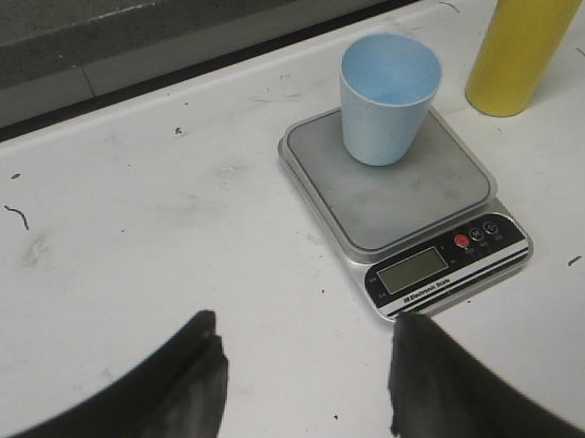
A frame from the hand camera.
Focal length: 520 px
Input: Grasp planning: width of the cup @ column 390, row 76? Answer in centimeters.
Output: 6.5 cm
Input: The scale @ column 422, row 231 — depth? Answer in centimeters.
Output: 40.8 cm
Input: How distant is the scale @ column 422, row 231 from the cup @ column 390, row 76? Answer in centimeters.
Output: 12.8 cm
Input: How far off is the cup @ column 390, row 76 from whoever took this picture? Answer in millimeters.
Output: 419 mm
